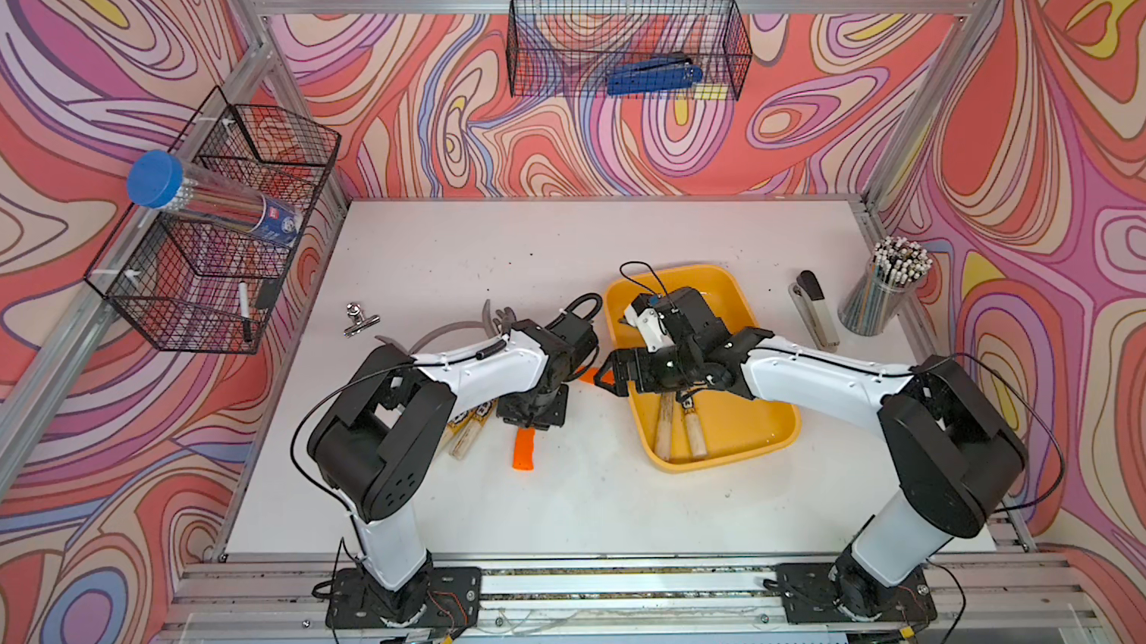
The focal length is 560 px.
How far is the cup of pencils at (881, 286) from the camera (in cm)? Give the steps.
Physical size ≈ 20.2 cm
Edges: (847, 331), (915, 241)
Apparent size = √((915 − 847)² + (331 − 241)²) = 113 px
Depth = focal length × physical size ÷ apparent size = 560 × 20.2 ÷ 113 = 100.1 cm
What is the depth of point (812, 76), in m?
1.04
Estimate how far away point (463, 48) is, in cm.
100.3
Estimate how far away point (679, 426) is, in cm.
88.9
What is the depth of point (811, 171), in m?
1.23
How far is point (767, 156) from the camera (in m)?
1.19
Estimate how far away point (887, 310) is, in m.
0.97
